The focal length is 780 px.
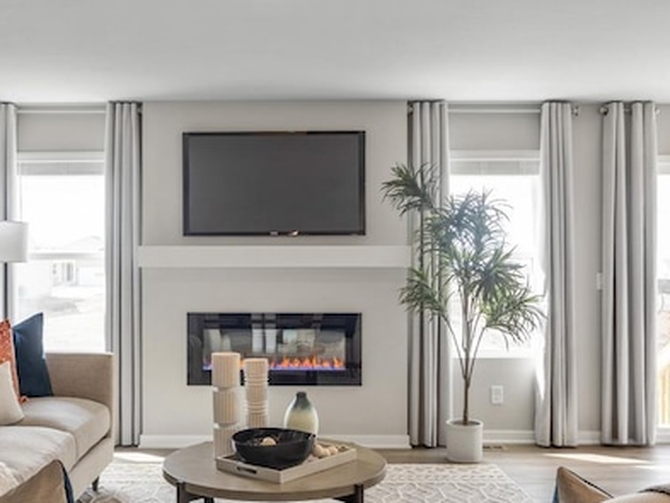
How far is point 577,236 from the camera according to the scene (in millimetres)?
5812

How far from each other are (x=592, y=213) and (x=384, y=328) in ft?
5.65

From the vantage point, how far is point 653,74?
4963 millimetres

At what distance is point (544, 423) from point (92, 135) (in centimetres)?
384

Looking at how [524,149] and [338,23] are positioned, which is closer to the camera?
[338,23]

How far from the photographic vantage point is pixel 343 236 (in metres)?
5.56

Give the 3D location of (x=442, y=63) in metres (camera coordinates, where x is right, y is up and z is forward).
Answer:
(0.61, 1.08, 4.60)

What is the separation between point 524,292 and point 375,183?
125 cm

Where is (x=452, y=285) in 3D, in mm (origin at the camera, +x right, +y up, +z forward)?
(833, -245, 5692)

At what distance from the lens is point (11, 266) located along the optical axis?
5456 mm

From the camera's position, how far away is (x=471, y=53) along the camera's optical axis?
4.39 metres

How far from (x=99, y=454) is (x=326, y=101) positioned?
2.88 meters

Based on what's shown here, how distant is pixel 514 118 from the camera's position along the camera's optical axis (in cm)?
585

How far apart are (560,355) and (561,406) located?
357 millimetres

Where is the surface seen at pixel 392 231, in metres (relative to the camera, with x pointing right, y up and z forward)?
(0.40, 0.14, 5.60)

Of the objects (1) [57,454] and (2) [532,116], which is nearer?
(1) [57,454]

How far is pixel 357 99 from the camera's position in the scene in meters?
5.52

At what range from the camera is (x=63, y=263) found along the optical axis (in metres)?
5.60

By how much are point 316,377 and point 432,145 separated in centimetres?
184

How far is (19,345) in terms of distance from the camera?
4073 mm
